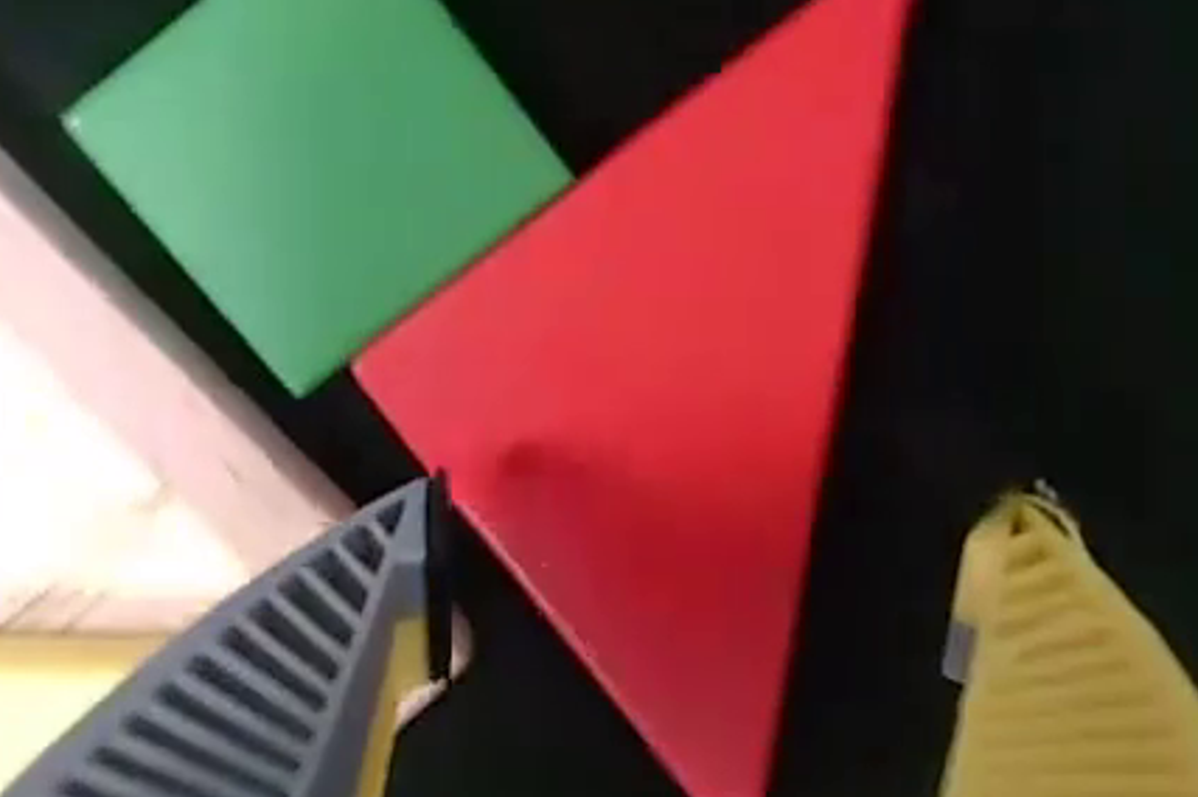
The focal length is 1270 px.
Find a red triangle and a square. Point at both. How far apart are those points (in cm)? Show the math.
Red triangle: pixel (683, 430), depth ~ 12.8 cm
Square: pixel (312, 133), depth ~ 12.1 cm
Difference in the image plane ~ 4.6 cm
Depth difference = 12.8 - 12.1 = 0.7 cm
Total distance = sqrt(difference in the image plane**2 + depth difference**2) = sqrt(4.6**2 + 0.7**2) = 4.7 cm
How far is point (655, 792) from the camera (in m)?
0.14
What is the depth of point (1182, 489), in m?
0.13
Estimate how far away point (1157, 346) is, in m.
0.13
